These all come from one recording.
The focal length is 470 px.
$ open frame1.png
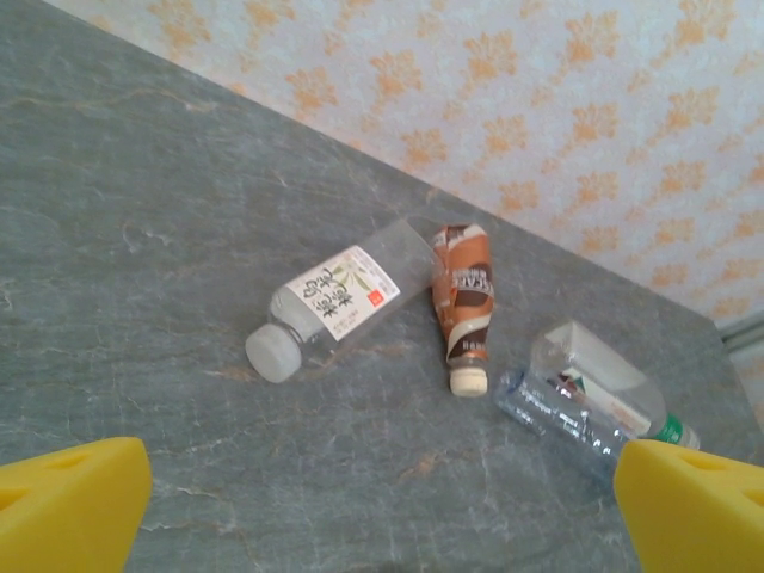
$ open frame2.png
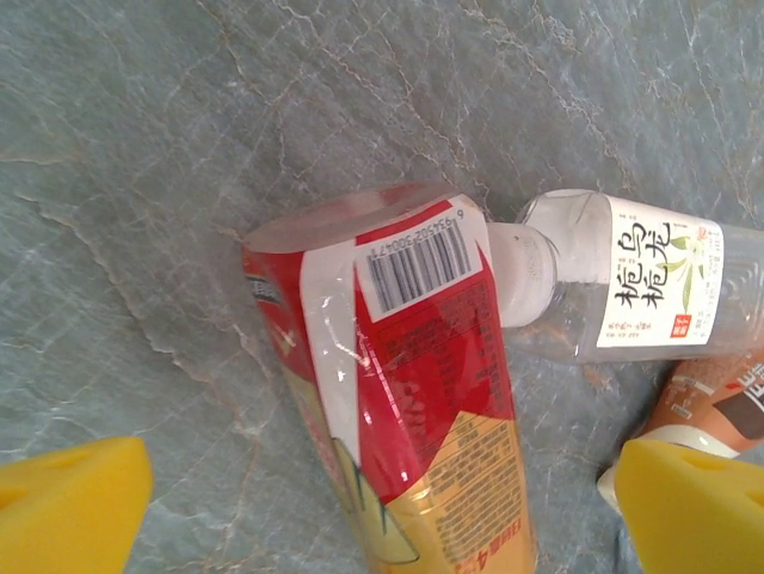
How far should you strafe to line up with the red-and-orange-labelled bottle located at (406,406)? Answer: Right by 0.006 meters
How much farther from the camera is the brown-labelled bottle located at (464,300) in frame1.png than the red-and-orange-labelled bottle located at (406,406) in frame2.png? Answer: 0.310 meters
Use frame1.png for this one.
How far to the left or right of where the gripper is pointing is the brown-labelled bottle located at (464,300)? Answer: Right by 0.075 meters
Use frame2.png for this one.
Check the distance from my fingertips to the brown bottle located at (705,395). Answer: 0.256 meters
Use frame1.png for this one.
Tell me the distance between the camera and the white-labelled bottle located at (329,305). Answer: 0.352 meters
